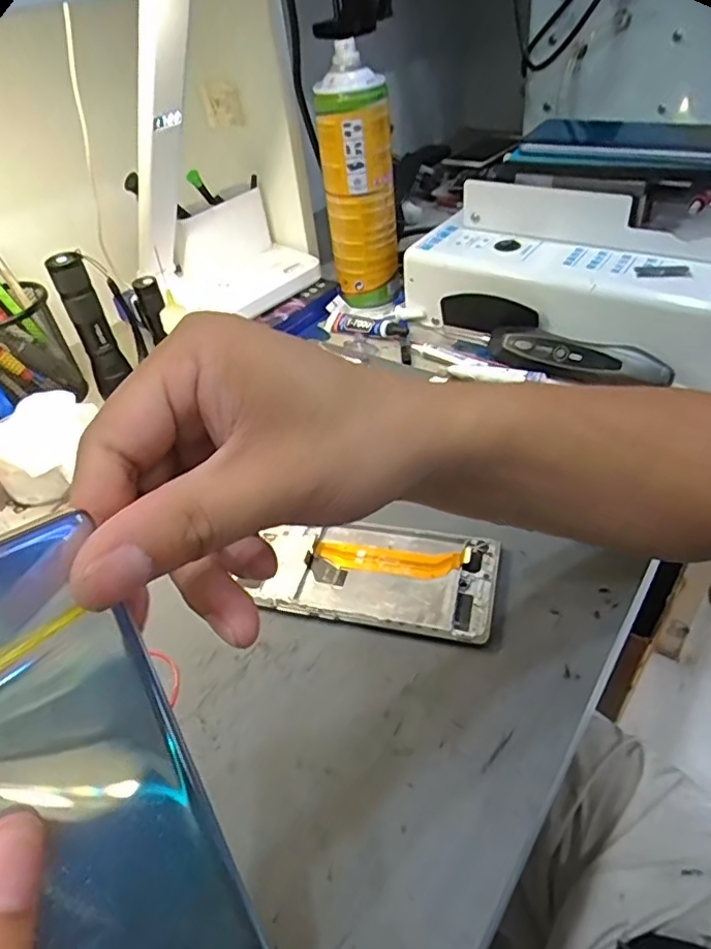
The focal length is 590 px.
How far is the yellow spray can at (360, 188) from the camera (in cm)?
55.3
